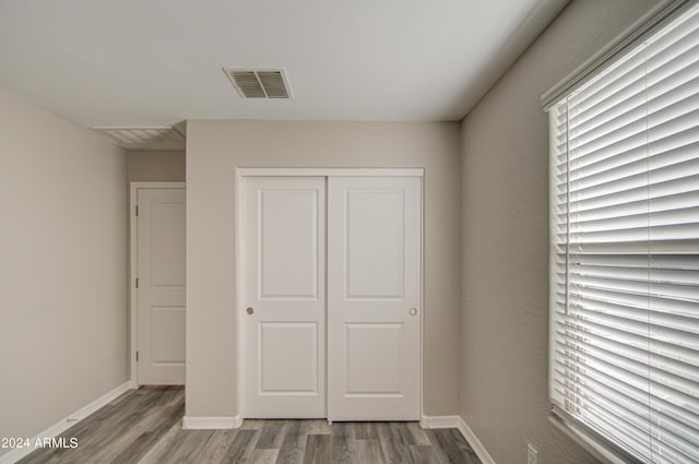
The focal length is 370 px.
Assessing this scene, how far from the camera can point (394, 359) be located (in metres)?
3.09

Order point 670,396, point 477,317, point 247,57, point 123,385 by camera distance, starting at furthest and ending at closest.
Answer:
point 123,385
point 477,317
point 247,57
point 670,396

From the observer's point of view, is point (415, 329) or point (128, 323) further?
point (128, 323)

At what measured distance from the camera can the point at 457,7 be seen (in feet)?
5.27

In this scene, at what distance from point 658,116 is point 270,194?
2584 mm

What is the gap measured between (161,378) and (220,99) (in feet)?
9.63

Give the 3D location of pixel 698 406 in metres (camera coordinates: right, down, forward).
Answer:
(0.94, 0.47, 1.00)

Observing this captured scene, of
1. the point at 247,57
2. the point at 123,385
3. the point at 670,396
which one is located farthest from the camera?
the point at 123,385

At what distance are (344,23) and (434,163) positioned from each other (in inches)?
62.8

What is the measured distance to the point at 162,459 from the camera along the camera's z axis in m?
2.56

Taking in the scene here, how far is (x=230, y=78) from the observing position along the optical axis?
7.52 ft

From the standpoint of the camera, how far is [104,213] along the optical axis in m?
3.52

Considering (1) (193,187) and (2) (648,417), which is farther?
(1) (193,187)

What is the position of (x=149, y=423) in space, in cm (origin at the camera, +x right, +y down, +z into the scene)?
(-168, 160, 309)

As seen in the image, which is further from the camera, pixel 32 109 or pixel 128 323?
pixel 128 323

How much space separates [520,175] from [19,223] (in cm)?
328

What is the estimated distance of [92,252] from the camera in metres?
3.34

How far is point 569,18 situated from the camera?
5.18 feet

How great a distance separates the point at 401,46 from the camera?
1.93 metres

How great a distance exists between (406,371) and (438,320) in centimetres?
50

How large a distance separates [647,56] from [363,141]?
6.89ft

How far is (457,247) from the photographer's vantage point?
3.07 m

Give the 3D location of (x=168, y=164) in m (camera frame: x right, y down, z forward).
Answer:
(-1.91, -0.72, 3.91)
